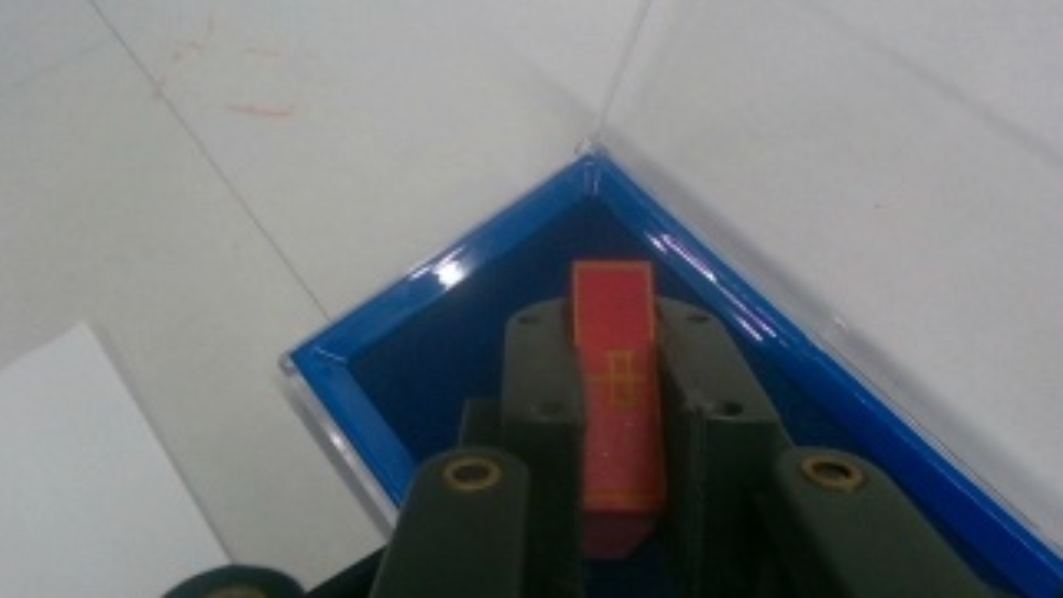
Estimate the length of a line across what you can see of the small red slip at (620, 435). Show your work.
Actual size ≈ 3.9 cm
Edge pixels: (612, 264), (627, 554)
Size in pixels = √((627 - 612)² + (554 - 264)²) = 290 px
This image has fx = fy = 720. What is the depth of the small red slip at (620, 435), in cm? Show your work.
Distance from the camera = focal length · actual size / size in pixels = 720 · 3.9 / 290 = 9.7 cm
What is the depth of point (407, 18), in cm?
21.5
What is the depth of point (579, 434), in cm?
7.7
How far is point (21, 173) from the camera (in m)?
0.192
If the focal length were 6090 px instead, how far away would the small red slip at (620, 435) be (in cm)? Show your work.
Distance from the camera = focal length · actual size / size in pixels = 6090 · 3.9 / 290 = 81.9 cm
